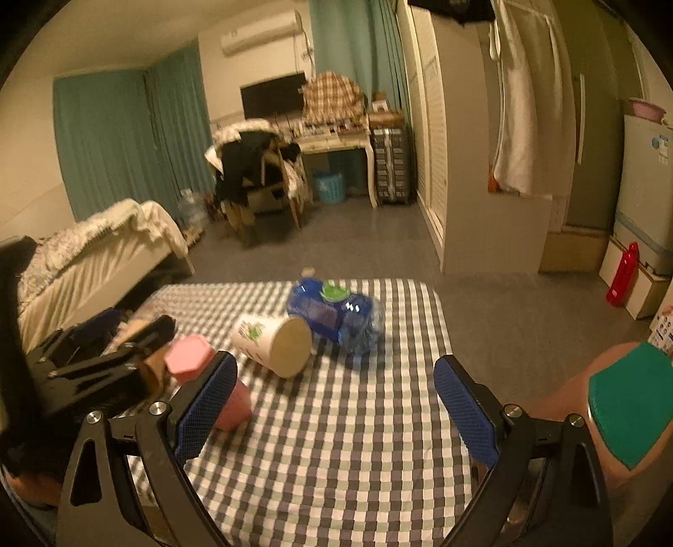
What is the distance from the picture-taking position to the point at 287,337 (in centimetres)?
27.3

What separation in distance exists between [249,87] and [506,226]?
8.943ft

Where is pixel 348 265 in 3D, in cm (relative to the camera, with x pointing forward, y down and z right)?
(150.4, -9.6, 6.6)

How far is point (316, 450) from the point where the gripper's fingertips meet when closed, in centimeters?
14.8

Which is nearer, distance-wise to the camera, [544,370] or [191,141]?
[544,370]

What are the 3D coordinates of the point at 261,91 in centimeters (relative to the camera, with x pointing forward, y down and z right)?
(210.2, -200.5, -79.0)

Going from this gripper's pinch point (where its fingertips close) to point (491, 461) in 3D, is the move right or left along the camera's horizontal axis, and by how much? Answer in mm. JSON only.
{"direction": "right", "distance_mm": 46}

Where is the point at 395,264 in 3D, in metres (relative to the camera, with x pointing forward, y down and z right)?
(1.447, -0.102, 0.335)

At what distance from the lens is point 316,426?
0.764 ft

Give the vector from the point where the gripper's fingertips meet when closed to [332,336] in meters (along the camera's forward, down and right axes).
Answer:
(0.160, 0.025, -0.006)

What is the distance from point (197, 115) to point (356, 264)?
287.2 cm

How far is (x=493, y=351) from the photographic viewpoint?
2.778ft

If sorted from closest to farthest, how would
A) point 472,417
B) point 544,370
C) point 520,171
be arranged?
1. point 472,417
2. point 544,370
3. point 520,171

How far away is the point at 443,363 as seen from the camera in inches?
3.96

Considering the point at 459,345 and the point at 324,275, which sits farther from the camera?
the point at 324,275

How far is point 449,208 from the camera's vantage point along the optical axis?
108.2 centimetres

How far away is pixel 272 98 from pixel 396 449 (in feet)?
9.605

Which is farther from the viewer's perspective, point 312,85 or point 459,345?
point 312,85

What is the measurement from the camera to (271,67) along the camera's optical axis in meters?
1.969

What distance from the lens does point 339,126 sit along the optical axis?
2.015m

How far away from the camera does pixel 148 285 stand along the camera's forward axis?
1.521 meters

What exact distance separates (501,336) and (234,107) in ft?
10.437

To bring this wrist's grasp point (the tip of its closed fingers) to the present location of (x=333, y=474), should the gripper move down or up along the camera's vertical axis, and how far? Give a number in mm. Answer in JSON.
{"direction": "down", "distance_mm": 135}

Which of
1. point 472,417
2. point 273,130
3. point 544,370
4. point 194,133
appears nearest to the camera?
point 472,417

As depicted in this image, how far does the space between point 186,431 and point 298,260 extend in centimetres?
159.4

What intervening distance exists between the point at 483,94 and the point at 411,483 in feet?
4.119

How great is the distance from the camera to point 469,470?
164 mm
